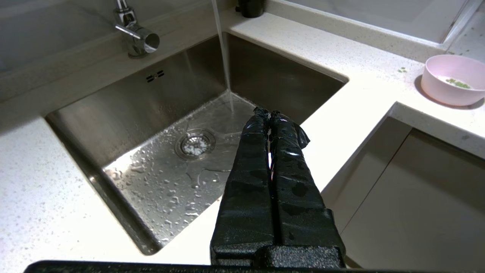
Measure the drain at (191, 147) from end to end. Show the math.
True span ≈ 11.5 cm
Edges: (181, 158), (209, 131)
Apparent span = sqrt((209 - 181)^2 + (158 - 131)^2) = 39 px
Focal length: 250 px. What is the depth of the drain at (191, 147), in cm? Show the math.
Distance = focal length * true span / apparent span = 250 * 11.5 / 39 = 73.7 cm
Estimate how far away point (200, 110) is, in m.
0.787
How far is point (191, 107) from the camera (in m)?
0.768
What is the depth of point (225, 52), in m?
0.759
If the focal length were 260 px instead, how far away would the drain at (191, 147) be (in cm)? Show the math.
Distance = focal length * true span / apparent span = 260 * 11.5 / 39 = 76.7 cm
